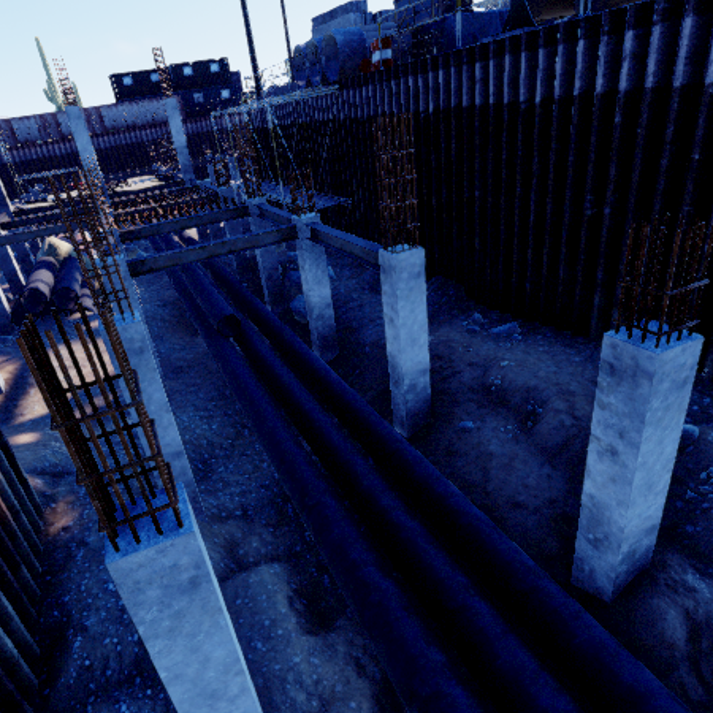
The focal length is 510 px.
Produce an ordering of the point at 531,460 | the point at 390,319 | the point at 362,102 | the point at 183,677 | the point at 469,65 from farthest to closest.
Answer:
the point at 362,102
the point at 469,65
the point at 390,319
the point at 531,460
the point at 183,677

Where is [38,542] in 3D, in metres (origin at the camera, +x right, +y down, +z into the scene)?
(-5.73, 3.36, 8.60)

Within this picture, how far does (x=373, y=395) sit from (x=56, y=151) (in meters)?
48.5

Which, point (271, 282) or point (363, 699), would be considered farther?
point (271, 282)

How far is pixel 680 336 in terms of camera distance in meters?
5.12

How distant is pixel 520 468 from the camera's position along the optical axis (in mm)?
8889

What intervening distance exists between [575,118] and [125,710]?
1252cm

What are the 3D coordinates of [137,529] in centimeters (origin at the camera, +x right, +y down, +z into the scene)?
(-157, 124, 346)

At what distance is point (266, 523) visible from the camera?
9.99 m

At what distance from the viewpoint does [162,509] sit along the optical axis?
3279mm

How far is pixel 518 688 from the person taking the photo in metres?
4.97

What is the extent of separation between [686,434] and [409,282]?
496 cm

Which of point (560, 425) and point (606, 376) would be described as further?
point (560, 425)

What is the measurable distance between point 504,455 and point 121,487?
7687 millimetres

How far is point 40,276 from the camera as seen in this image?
2055 centimetres

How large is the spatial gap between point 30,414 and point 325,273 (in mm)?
10318

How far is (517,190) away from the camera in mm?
12312

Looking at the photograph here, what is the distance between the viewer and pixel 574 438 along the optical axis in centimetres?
876

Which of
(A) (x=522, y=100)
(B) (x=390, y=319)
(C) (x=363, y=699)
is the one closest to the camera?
(C) (x=363, y=699)

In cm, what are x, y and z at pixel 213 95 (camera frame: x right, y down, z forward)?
(-1502, -2681, 5318)

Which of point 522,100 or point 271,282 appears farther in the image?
point 271,282

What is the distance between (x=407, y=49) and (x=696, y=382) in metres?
12.6

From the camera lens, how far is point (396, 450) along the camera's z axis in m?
8.63
